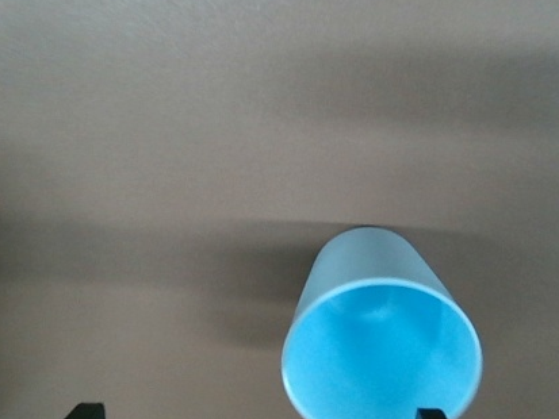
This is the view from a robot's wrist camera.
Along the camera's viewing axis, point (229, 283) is 0.288 m out.
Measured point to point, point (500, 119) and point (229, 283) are 0.161 m apart.
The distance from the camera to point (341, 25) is 0.241 m.
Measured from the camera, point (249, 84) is 0.253 m away.
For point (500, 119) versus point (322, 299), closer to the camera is point (322, 299).
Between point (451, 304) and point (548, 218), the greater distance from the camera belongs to point (548, 218).
